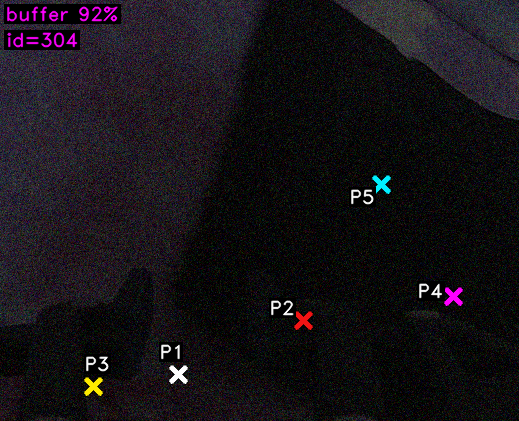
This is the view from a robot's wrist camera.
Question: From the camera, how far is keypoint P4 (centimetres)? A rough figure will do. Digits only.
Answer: 30

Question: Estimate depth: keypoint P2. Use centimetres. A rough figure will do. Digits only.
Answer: 11

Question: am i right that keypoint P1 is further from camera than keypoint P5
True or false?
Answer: False.

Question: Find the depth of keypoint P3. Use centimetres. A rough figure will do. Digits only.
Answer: 16

